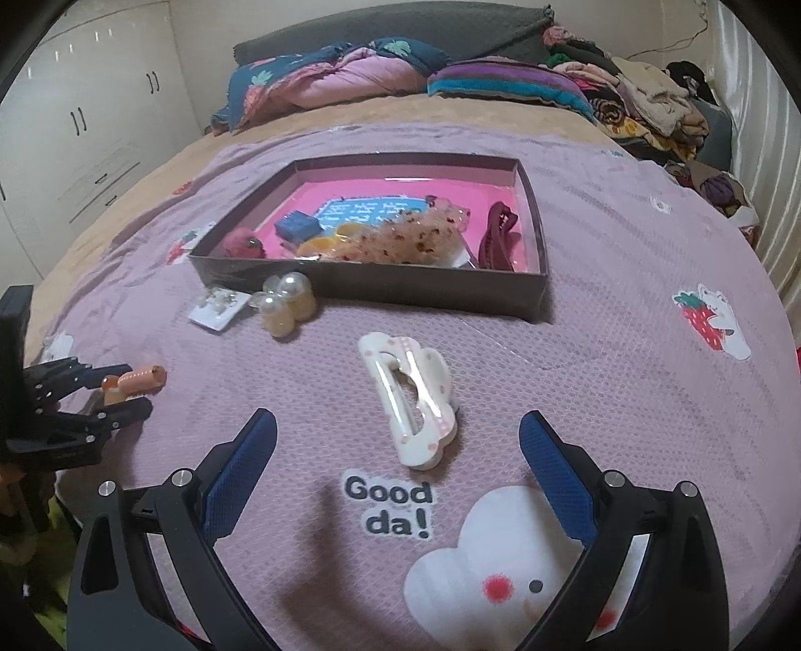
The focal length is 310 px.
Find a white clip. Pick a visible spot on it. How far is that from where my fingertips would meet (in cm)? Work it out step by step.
Where the fingertips would meet: pixel (400, 413), depth ~ 12.9 cm
White clip: pixel (385, 353), depth ~ 16.3 cm
Ahead = object depth - fingertip depth = 16.3 - 12.9 = 3.4 cm
Right of the fingertips ~ -0.8 cm
Down from the fingertips ~ -2.3 cm
Distance = sqrt(ahead**2 + right**2 + down**2) = sqrt(3.4**2 + (-0.8)**2 + (-2.3)**2) = 4.2 cm
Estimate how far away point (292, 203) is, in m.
0.354
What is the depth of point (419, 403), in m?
0.145
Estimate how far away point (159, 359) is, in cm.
20.3
